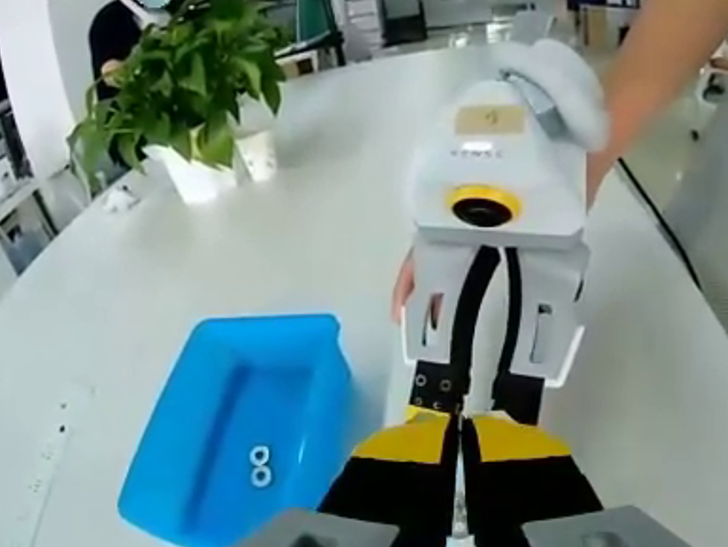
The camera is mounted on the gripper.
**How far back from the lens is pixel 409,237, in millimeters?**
407 millimeters

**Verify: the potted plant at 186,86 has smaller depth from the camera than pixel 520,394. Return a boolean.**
false

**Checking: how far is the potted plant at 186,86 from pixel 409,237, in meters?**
0.350 meters

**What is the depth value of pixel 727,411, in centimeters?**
16.1 centimeters

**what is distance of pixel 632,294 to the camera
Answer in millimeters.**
263 millimeters

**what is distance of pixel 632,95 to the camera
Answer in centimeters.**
19.0 centimeters

